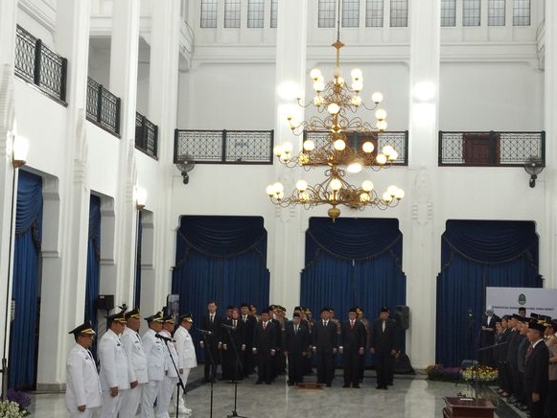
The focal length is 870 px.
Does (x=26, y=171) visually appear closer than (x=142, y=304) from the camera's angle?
Yes

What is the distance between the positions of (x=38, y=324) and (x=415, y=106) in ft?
32.7

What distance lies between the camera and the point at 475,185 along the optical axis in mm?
20507

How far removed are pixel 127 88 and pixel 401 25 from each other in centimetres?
970

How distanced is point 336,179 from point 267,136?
709 cm

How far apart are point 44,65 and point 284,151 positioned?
427cm

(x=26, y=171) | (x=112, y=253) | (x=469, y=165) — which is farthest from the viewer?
(x=469, y=165)

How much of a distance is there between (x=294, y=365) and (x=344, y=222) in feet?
16.0

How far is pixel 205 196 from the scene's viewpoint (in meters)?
21.2

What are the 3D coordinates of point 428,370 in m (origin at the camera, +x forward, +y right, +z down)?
(19.52, 3.36, 3.63)

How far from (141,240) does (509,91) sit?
10.9 metres

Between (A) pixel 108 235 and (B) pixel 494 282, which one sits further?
(B) pixel 494 282

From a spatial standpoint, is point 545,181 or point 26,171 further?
point 545,181

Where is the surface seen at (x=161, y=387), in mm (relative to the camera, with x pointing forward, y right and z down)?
(12082, -1616, 2472)

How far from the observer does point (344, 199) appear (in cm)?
1518

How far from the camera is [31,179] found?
14.3 meters

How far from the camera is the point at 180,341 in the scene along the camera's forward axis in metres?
13.7

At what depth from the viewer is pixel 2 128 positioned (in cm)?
1221

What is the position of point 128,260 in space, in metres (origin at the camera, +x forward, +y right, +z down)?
(17.97, -3.07, 1.05)

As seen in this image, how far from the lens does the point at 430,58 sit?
67.0ft

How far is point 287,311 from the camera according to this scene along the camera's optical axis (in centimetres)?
2042

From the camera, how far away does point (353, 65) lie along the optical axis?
24583 mm

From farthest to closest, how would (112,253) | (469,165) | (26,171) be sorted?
(469,165) > (112,253) > (26,171)
